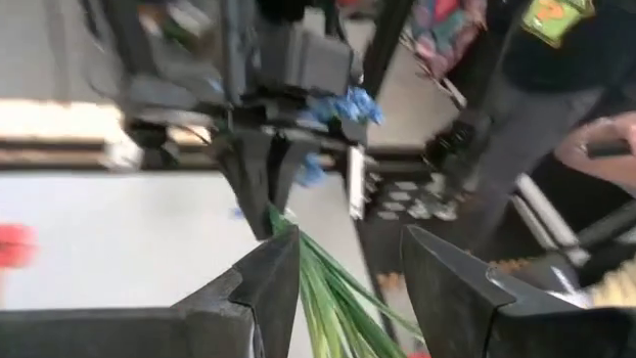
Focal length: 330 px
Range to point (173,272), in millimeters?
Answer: 504 millimeters
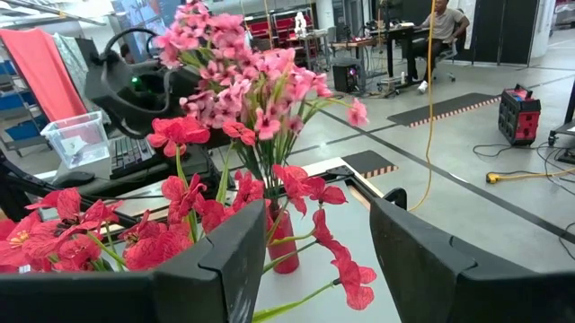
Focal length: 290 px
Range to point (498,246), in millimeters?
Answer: 1640 millimeters
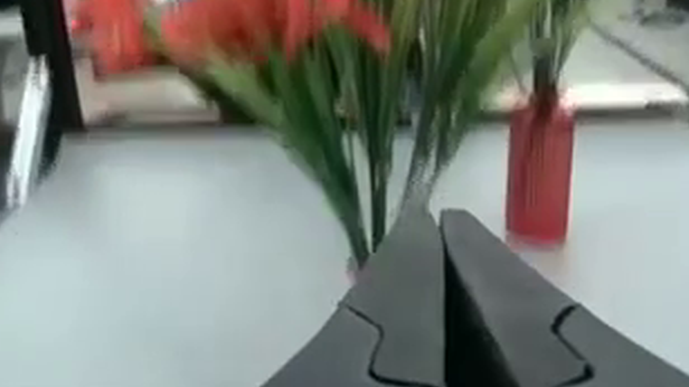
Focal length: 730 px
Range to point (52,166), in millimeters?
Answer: 804 millimeters
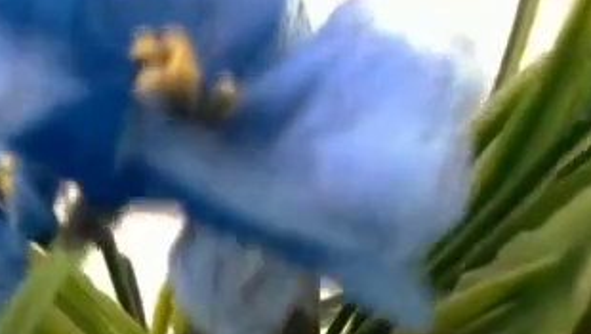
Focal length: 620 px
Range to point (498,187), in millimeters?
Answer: 88 millimeters
